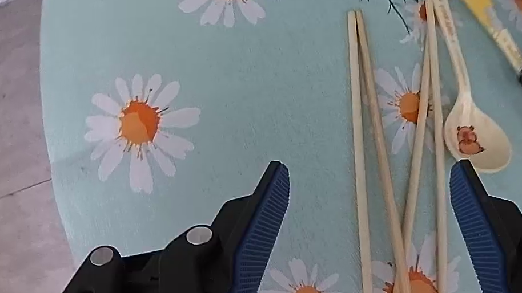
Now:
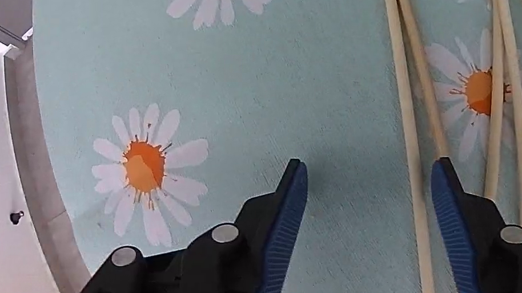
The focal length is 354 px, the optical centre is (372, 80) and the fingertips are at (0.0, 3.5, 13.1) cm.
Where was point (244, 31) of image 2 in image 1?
[240, 34]
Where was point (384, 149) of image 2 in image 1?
[336, 136]
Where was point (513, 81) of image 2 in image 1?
[435, 103]
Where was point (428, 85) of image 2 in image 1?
[373, 96]
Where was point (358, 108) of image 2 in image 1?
[320, 104]
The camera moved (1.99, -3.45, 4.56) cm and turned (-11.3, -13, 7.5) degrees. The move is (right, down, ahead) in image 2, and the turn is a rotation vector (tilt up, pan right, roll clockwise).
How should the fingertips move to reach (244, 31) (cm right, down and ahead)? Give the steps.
In image 1: (240, 34)
Lens distortion: small
Corrected for the turn = (240, 34) rotated by (11.3, 13, -7.5) degrees = (313, -22)
Parallax in x = 313 − 244 = 69 px
Pixels from centre = 313 − 372 = -59 px
Depth = (focal length × move right − pixels from centre × move ahead) ÷ parallax = (354 × 1.99 − (-59) × 4.56) ÷ 69 = (704.46 − (-269.04)) ÷ 69 = 973.5 ÷ 69 = 14.1 cm
Right of the camera ≈ -5.4 cm
Down from the camera ≈ -2.1 cm
From the fingertips = (right, down, depth) − fingertips = (-5.4, -2.1, 14.1) − (0.0, 3.5, 13.1) = (-5.4, -5.6, 1.0) cm
Would closing now pinch that exact spot? no
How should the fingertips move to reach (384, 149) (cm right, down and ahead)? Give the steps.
In image 1: (336, 136)
Lens distortion: small
Corrected for the turn = (336, 136) rotated by (11.3, 13, -7.5) degrees = (420, 65)
Parallax in y = 65 − 149 = -84 px
Pixels from centre = 65 − 80 = -15 px
Depth = (focal length × move down − pixels from centre × move ahead) ÷ parallax = (354 × (-3.45) − (-15) × 4.56) ÷ (-84) = (-1221.3 − (-68.4)) ÷ (-84) = -1152.9 ÷ (-84) = 13.7 cm
Right of the camera = (x − centre x) × depth ÷ focal length = (384 − 372) × 13.7 ÷ 354 = 0.5 cm
Down from the camera = (y − centre y) × depth ÷ focal length = (149 − 80) × 13.7 ÷ 354 = 2.7 cm
From the fingertips = (right, down, depth) − fingertips = (0.5, 2.7, 13.7) − (0.0, 3.5, 13.1) = (0.5, -0.8, 0.6) cm
Would closing now pinch that exact spot? maybe
